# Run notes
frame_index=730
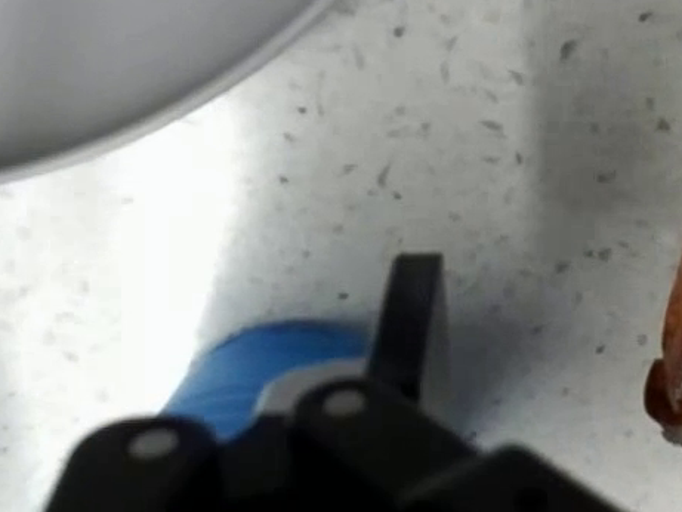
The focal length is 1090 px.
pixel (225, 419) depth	192 mm
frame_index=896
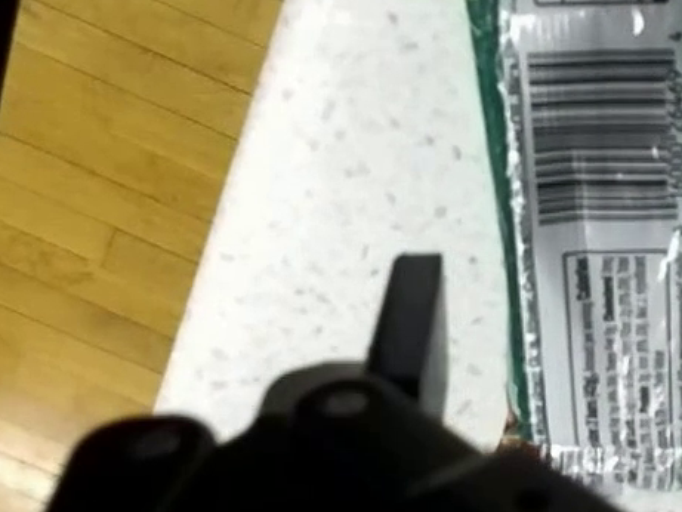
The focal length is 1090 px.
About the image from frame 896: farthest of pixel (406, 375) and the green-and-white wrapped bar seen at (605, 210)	the green-and-white wrapped bar seen at (605, 210)
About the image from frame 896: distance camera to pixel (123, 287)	1333 mm
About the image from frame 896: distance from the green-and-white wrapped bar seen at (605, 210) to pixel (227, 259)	87 mm
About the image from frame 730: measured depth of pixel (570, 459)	232 mm
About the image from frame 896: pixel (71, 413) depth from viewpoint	1440 mm
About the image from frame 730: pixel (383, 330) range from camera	134 mm
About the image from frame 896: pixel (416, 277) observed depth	147 mm
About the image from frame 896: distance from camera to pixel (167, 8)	1157 mm
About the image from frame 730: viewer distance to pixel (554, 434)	229 mm
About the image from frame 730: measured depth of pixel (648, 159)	193 mm
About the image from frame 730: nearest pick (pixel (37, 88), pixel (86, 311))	pixel (37, 88)
